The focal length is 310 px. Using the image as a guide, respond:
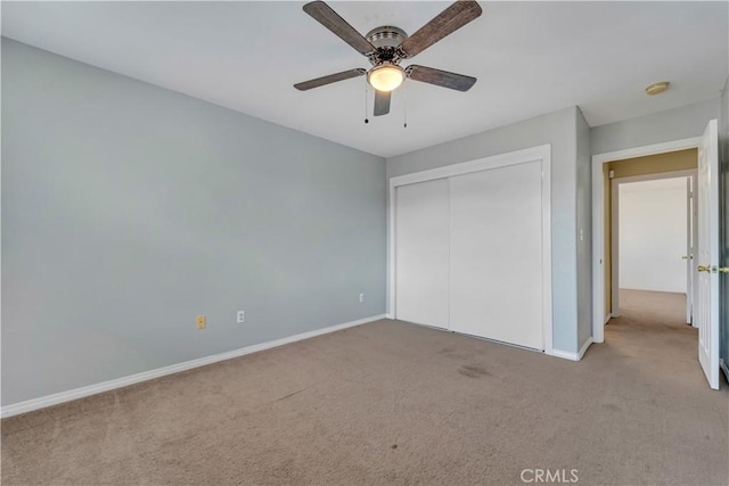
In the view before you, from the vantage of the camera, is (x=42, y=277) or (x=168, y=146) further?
(x=168, y=146)

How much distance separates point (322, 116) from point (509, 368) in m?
2.99

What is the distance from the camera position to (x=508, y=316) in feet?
11.1

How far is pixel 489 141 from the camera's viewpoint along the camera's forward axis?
3521 mm

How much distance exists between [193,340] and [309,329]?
1.26 metres

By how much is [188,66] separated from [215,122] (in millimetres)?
655

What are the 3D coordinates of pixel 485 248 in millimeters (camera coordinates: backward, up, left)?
(-3572, -66, -1411)

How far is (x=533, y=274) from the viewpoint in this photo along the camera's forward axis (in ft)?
10.5

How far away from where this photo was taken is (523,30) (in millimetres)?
1864

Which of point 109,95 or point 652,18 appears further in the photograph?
point 109,95

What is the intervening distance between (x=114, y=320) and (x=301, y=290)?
168 cm

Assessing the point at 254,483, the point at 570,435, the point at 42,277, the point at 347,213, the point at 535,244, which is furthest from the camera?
the point at 347,213

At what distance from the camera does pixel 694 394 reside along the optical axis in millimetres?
2219

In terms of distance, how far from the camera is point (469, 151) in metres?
3.70

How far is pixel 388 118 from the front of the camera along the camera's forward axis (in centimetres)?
320

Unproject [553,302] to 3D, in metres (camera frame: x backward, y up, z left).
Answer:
(-3.06, -0.59, -1.88)

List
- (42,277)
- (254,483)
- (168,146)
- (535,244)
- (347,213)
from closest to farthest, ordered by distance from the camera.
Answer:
(254,483)
(42,277)
(168,146)
(535,244)
(347,213)

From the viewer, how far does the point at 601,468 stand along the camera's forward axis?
1509 millimetres

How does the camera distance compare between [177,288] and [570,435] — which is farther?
[177,288]

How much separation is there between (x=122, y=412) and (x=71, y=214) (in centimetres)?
141

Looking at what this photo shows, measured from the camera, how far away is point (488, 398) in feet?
7.16

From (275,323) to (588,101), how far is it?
376 cm

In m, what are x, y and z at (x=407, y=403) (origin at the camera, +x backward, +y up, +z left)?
(-2.13, -1.12, -0.30)
